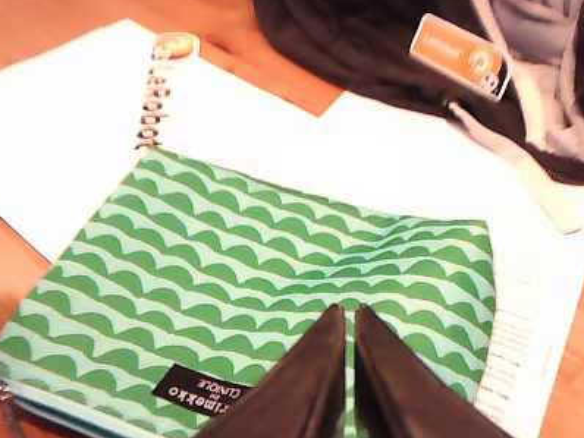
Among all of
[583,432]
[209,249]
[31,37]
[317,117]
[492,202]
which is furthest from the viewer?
[31,37]

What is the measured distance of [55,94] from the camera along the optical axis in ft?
1.735

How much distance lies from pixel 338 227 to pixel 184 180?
9.0 cm

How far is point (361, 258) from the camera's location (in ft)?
1.116

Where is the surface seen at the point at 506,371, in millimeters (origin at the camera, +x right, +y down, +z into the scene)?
(107, 76, 329)

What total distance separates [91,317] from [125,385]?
0.138ft

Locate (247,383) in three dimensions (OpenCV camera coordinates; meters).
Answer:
(-0.019, 0.072, 0.298)

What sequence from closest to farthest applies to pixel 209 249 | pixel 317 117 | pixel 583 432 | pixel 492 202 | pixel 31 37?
pixel 583 432 → pixel 209 249 → pixel 492 202 → pixel 317 117 → pixel 31 37

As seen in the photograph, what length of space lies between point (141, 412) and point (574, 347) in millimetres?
214

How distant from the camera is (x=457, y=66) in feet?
1.715

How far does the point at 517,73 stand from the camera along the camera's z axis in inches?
19.42

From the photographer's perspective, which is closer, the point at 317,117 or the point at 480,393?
the point at 480,393

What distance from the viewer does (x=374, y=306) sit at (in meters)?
0.298

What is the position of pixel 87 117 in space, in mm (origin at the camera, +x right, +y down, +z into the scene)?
(-152, -76, 503)

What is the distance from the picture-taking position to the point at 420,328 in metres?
0.285

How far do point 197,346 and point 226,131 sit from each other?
0.680 feet

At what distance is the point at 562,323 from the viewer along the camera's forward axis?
0.348 m

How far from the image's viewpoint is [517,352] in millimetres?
337

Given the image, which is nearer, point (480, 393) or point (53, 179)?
point (480, 393)

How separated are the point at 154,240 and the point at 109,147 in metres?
0.149

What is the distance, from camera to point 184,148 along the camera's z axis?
0.471 metres

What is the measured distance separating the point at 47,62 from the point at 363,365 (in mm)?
528
